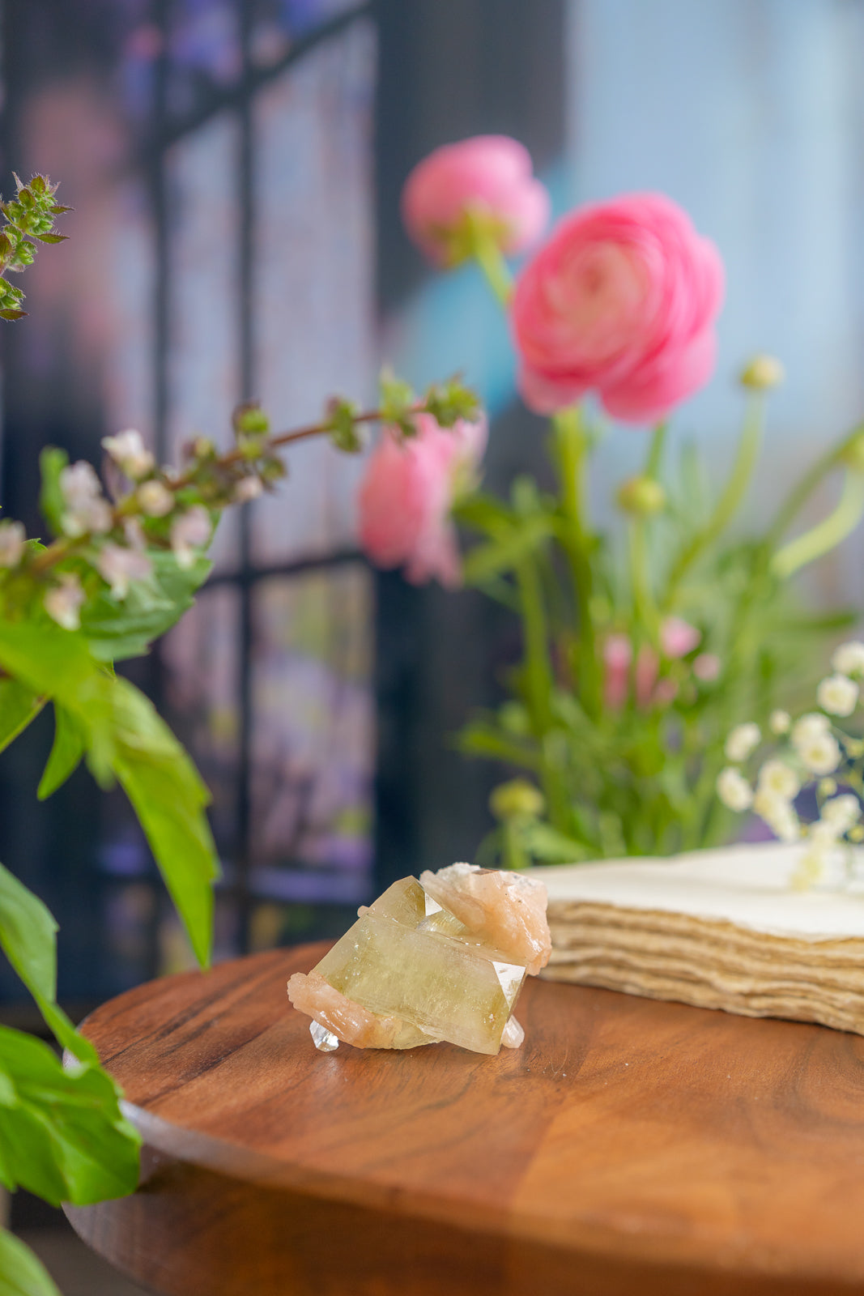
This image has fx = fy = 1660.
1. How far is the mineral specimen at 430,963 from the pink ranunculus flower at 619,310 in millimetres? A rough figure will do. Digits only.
286
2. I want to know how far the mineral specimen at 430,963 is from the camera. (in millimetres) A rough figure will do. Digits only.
340
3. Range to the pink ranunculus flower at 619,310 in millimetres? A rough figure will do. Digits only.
555
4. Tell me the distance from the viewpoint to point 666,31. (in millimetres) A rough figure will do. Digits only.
812
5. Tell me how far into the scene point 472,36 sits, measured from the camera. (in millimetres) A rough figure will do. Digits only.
796
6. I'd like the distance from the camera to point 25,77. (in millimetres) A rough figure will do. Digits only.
731
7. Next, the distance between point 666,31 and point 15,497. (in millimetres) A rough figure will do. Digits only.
388
